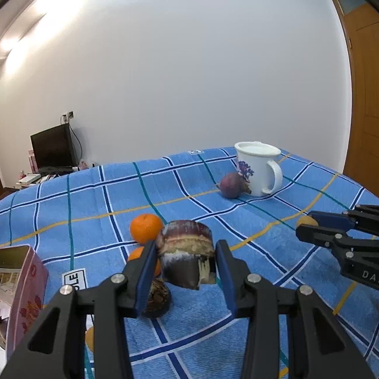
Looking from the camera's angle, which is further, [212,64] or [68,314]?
[212,64]

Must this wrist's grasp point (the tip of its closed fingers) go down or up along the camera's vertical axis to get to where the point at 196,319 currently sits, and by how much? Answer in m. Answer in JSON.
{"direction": "down", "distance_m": 0.076}

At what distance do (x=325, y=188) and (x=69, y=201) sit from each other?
0.525 m

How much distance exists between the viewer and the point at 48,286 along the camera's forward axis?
0.146 meters

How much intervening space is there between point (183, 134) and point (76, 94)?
1.130 metres

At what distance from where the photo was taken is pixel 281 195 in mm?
342

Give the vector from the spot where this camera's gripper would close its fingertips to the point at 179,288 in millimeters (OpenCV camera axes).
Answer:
(-7, 62, 38)

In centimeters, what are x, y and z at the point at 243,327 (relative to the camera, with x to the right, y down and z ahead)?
(4.9, 12.1, 11.9)

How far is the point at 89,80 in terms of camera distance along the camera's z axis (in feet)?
3.911

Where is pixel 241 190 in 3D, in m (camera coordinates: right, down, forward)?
(0.098, 0.002, 0.331)

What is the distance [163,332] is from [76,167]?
1.671 metres

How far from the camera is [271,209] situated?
29.4 centimetres

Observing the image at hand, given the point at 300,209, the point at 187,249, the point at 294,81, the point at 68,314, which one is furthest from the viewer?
the point at 294,81

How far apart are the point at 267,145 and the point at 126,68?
132.2 centimetres

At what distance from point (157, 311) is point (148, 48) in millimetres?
1503

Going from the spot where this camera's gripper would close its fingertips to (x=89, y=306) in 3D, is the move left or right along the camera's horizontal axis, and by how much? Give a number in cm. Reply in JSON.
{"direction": "left", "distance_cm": 4.2}

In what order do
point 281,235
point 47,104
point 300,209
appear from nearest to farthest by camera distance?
1. point 281,235
2. point 300,209
3. point 47,104

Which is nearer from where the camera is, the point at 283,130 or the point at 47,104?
the point at 283,130

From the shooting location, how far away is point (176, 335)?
0.383ft

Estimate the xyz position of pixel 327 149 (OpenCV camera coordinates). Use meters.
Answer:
(1.041, -0.316, 1.035)

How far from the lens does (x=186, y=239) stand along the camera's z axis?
106 millimetres

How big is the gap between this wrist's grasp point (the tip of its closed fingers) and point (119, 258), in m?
0.124

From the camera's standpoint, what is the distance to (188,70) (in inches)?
41.48

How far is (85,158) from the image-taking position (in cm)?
152.9

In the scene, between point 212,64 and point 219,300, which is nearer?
point 219,300

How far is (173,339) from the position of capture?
0.112 m

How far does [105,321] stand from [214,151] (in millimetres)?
434
